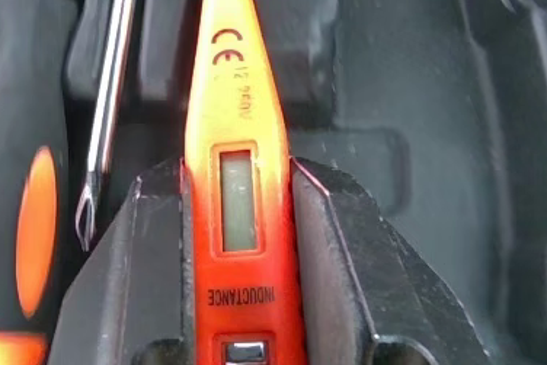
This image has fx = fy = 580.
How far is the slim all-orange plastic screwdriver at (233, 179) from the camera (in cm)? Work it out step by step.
Real span ≈ 1.6 cm
Edges: (185, 181), (288, 178)
Span in the image = √((288 - 185)² + (181 - 178)²) = 103 px
Distance from the camera = focal length · real span / span in the image = 580 · 1.6 / 103 = 9.0 cm
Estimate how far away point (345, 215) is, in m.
0.074
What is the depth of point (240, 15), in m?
0.103
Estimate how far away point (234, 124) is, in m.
0.092
